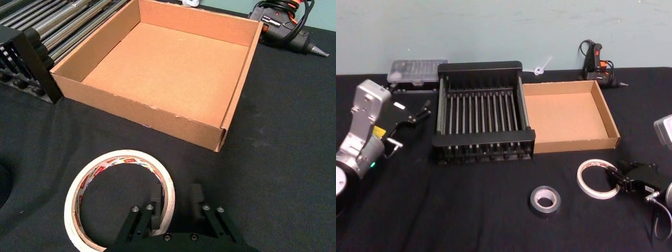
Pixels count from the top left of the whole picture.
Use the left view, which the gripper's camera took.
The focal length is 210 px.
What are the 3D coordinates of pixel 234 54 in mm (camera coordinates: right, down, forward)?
(95, -109, 298)

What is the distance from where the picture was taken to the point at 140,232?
0.448ft

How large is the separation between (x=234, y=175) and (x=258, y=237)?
0.174 ft

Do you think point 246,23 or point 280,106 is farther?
point 246,23

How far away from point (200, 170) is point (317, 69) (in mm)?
225

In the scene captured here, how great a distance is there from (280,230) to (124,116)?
0.180 metres

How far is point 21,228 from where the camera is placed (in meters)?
0.169

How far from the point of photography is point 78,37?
25.0 centimetres

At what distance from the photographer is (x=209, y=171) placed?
0.195 m

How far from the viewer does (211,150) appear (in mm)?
208

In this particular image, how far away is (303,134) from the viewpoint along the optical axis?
0.712 ft

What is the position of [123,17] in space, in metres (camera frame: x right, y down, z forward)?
(-0.069, -0.168, 0.308)

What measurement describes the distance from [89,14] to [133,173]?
0.206m

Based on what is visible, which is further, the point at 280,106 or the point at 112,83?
the point at 112,83

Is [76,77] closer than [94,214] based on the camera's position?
No

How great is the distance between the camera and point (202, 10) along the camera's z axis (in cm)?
30.0

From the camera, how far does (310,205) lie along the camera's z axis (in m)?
0.175
